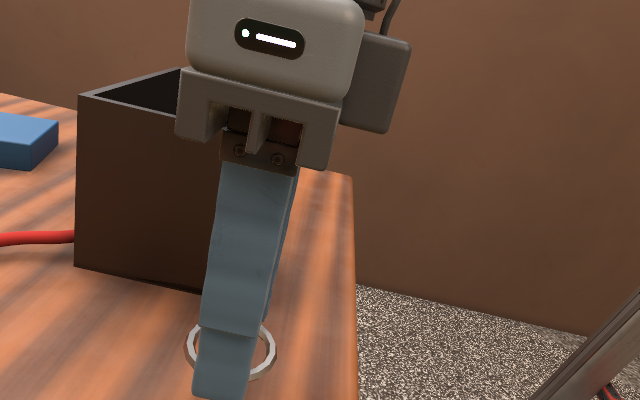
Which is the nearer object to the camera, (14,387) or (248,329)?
(248,329)

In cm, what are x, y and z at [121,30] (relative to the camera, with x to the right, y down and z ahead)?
(-68.8, -58.7, 157.0)

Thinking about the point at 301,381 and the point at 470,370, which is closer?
the point at 301,381

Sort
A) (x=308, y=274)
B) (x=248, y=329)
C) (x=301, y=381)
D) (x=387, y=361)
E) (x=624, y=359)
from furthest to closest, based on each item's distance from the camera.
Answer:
(x=387, y=361), (x=624, y=359), (x=308, y=274), (x=301, y=381), (x=248, y=329)

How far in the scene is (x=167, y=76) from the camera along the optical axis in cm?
42.0

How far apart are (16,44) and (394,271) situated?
5.385 ft

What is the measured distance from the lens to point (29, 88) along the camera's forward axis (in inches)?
65.54

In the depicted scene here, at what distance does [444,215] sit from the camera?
5.768 feet

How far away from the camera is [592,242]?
1765mm

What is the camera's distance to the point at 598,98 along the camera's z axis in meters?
1.564

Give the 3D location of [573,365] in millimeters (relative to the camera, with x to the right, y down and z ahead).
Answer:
(504, 329, 901)

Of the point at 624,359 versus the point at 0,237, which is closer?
the point at 0,237

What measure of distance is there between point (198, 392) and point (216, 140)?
0.155 metres

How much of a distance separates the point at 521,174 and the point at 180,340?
163.0 centimetres

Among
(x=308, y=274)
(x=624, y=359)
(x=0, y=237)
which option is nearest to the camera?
(x=0, y=237)

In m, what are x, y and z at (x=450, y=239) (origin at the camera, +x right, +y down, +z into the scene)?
(0.517, 0.156, 1.795)

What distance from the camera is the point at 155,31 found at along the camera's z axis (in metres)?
1.565

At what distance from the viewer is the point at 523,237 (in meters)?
1.773

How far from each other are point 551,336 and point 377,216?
0.888 m

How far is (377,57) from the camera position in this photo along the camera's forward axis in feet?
0.550

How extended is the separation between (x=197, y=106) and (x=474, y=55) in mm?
1582

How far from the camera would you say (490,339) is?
1.750 m

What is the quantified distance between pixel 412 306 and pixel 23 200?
162.5cm
